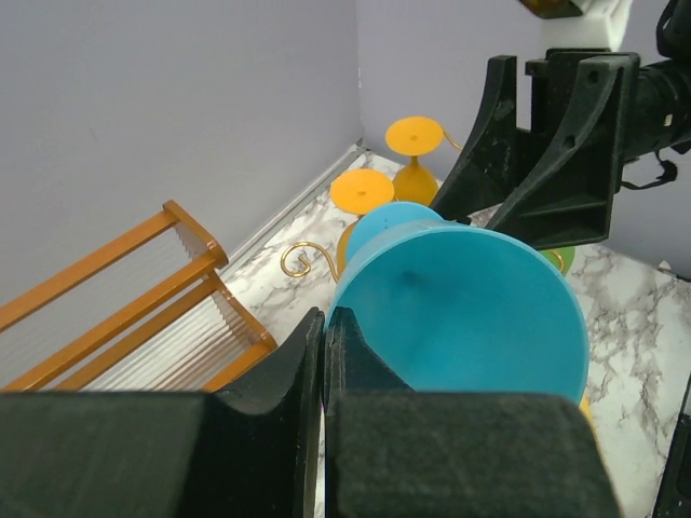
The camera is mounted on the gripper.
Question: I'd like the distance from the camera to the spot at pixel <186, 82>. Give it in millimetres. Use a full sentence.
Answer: The spot at pixel <186, 82> is at a depth of 579 mm.

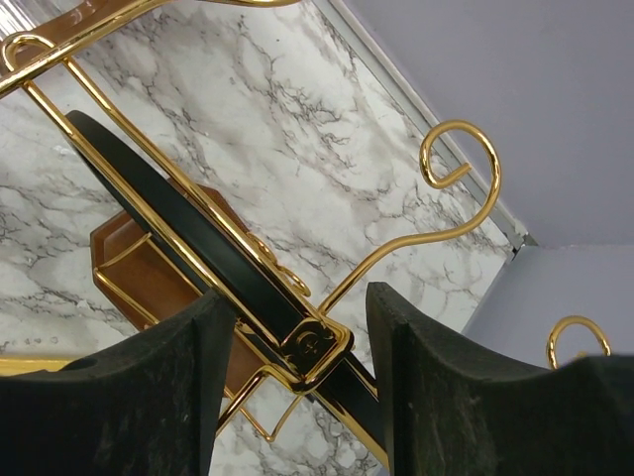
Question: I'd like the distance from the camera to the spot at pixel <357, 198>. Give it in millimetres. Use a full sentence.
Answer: The spot at pixel <357, 198> is at a depth of 460 mm.

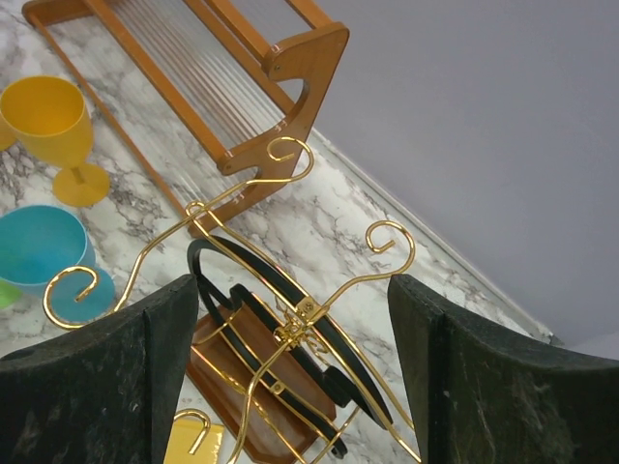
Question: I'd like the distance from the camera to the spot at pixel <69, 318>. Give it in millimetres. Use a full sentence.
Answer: The spot at pixel <69, 318> is at a depth of 477 mm.

